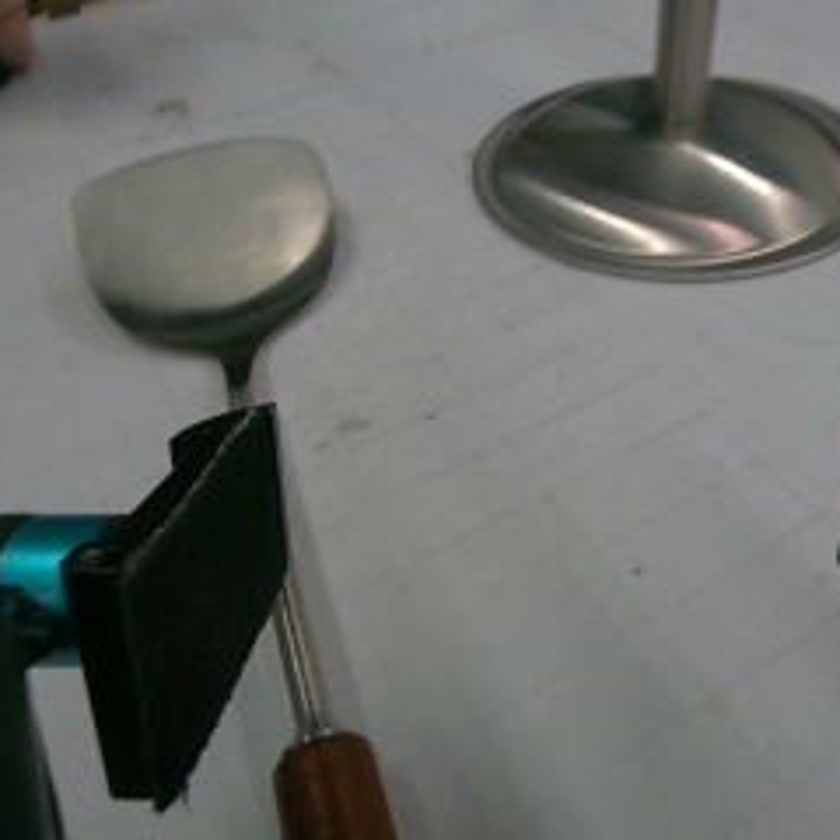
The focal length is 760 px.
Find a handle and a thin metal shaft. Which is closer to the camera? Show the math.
Handle: at (330, 782), depth ≈ 12.2 cm
Thin metal shaft: at (684, 78), depth ≈ 25.5 cm
Comparison: 12.2 < 25.5
Closer: handle
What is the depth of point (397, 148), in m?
0.309
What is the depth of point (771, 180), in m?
0.253
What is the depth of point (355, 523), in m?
0.181
